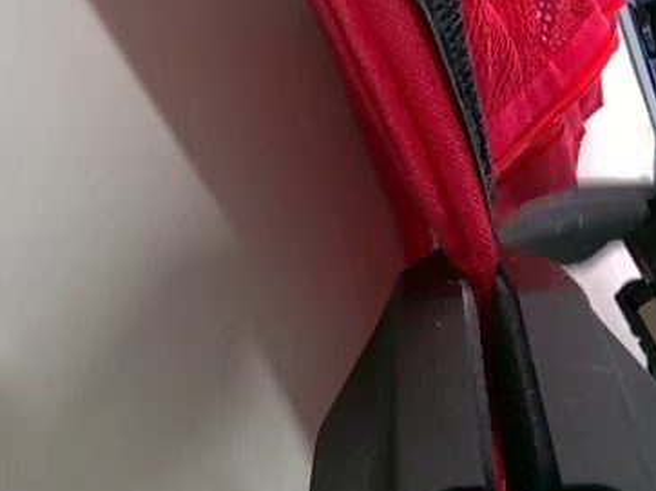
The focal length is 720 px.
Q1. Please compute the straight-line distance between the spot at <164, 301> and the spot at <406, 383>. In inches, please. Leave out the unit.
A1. 1.6

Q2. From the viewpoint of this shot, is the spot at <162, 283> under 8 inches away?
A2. Yes

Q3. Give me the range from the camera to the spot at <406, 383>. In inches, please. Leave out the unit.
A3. 2.6

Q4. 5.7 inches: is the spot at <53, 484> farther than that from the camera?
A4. No

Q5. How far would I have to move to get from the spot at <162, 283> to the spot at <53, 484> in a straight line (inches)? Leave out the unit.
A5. 1.0

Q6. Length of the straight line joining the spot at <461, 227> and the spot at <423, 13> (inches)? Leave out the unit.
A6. 1.0

